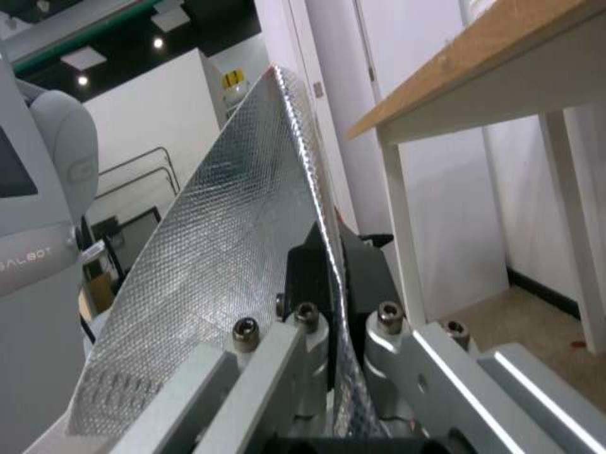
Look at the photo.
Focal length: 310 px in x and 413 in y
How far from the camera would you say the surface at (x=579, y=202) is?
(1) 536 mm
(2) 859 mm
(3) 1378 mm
(2) 859 mm
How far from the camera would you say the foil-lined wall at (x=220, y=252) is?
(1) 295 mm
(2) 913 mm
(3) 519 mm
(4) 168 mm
(4) 168 mm
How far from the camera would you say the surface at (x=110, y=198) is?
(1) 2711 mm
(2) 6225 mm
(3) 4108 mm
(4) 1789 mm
(1) 2711 mm
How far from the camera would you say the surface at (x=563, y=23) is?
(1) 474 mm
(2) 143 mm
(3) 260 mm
(2) 143 mm
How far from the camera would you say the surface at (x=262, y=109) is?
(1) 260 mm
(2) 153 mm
(2) 153 mm
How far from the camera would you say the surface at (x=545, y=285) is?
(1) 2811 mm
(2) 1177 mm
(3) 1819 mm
(2) 1177 mm
